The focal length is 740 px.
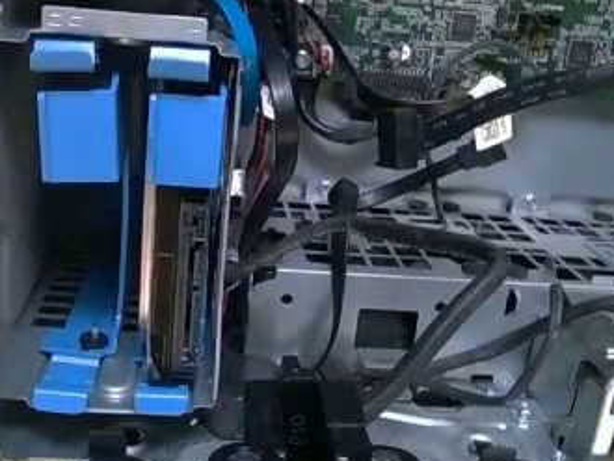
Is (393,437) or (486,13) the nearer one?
(393,437)

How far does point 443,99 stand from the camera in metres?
0.34

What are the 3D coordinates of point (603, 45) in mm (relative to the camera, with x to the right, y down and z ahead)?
(137, -86, 348)

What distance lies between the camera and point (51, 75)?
7.50 inches

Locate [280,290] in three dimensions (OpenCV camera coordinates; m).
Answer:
(-0.011, 0.023, 0.284)

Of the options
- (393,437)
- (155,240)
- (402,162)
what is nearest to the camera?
(402,162)

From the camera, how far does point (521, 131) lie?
37.0cm

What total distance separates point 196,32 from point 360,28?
0.15 metres

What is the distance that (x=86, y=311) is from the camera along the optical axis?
10.74 inches

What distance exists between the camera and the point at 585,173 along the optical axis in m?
0.38

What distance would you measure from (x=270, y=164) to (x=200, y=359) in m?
0.07

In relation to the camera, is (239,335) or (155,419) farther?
(239,335)

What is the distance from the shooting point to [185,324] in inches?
8.93

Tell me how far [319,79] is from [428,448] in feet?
0.54

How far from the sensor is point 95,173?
200 mm

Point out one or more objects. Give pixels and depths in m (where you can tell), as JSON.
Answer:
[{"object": "white-tagged plug", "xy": [490, 127]}, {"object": "disk", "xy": [179, 276], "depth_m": 0.221}, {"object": "drive cage", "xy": [118, 25], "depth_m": 0.187}]

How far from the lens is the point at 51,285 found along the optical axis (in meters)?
0.29

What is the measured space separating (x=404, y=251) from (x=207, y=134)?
13.4cm
